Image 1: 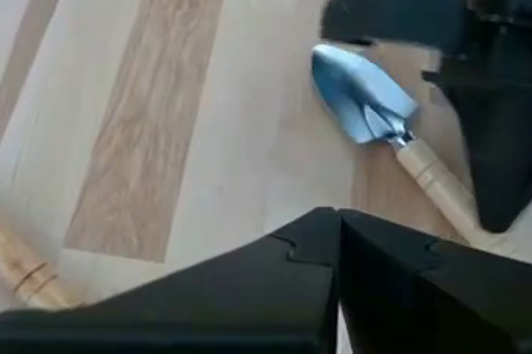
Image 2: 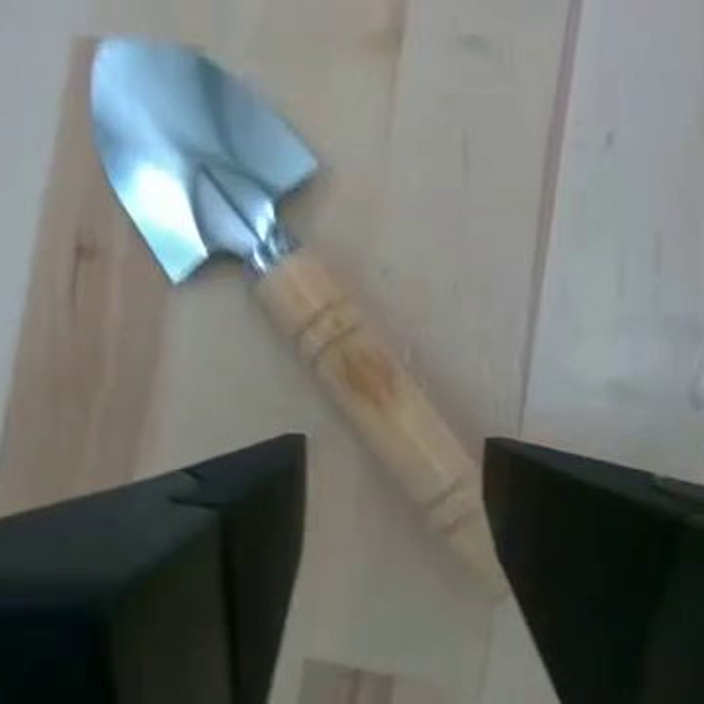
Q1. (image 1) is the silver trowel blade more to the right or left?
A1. Right

